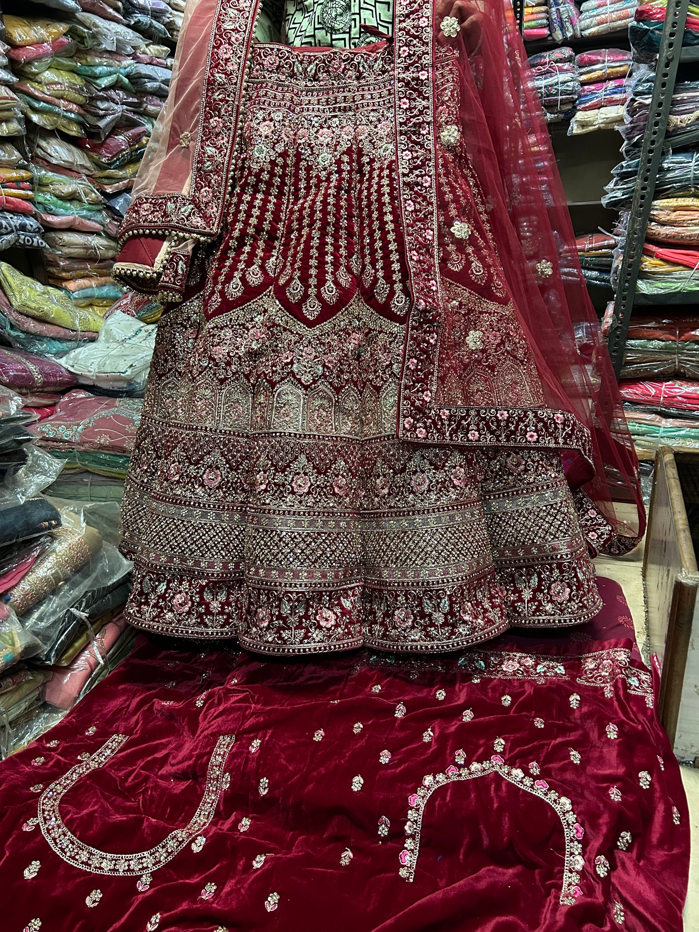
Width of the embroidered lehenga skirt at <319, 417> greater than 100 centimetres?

No

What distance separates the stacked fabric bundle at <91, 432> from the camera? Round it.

Around 192 centimetres

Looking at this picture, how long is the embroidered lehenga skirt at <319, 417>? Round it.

Around 105 centimetres

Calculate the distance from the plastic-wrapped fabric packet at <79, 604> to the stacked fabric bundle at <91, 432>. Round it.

Around 63 centimetres

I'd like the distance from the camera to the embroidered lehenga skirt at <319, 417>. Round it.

Around 131 centimetres

